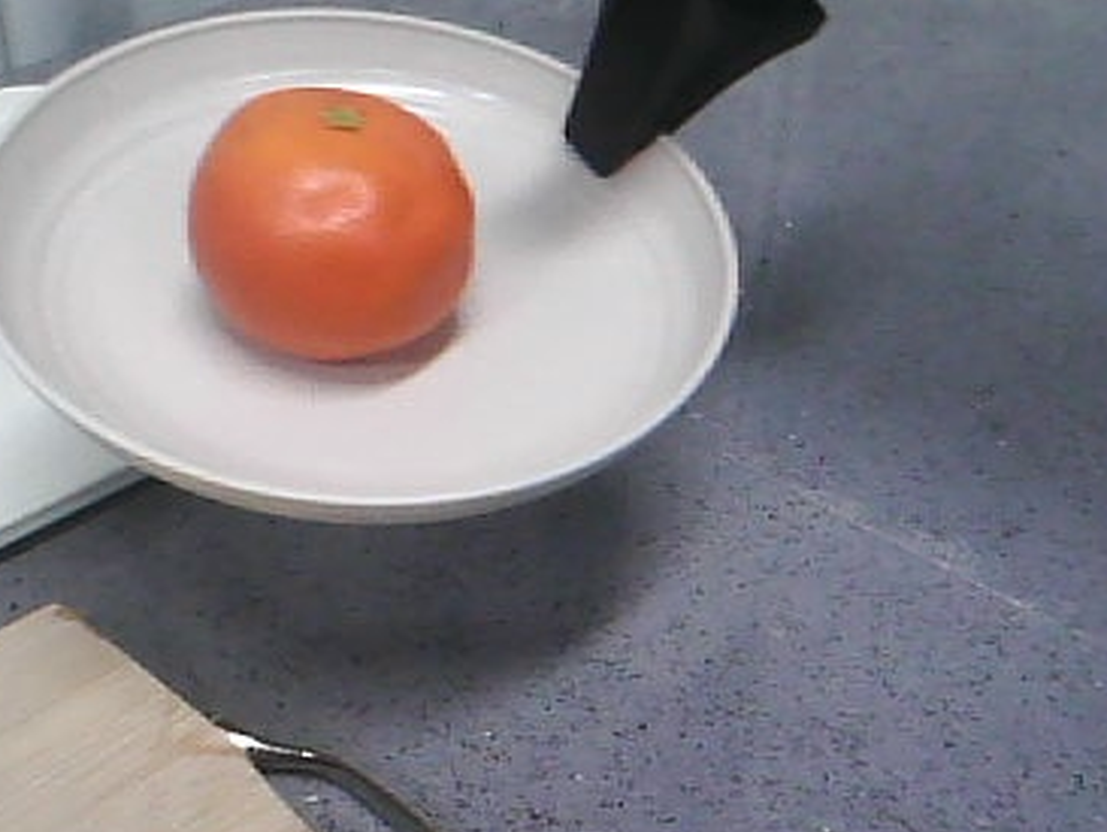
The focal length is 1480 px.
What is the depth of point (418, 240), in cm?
36.7
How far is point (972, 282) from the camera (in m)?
0.616
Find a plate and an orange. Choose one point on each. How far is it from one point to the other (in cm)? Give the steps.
Plate: at (594, 313), depth ~ 41.5 cm
Orange: at (334, 213), depth ~ 35.5 cm
Offset in the image plane ~ 6.1 cm
Depth offset = 41.5 - 35.5 = 6.0 cm
Distance = sqrt(offset in the image plane**2 + depth offset**2) = sqrt(6.1**2 + 6.0**2) = 8.6 cm
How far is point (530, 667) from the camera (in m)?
0.432
